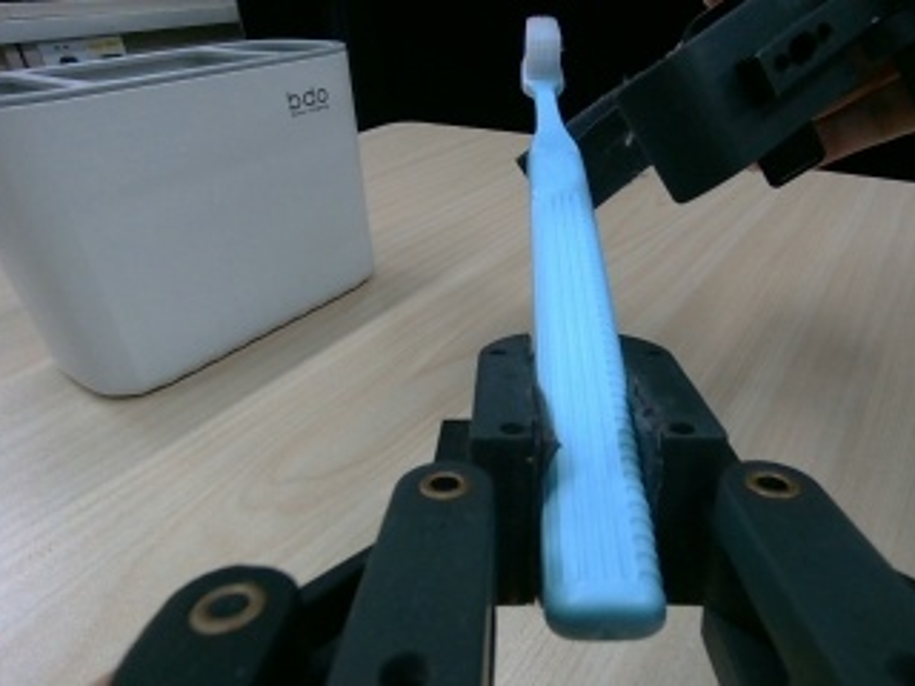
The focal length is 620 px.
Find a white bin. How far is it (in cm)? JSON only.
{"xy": [152, 170], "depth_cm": 21.3}
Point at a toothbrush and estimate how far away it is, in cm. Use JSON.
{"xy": [610, 607], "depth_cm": 6.4}
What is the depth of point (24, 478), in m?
0.205
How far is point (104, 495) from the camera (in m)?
0.198
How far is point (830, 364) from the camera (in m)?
0.247
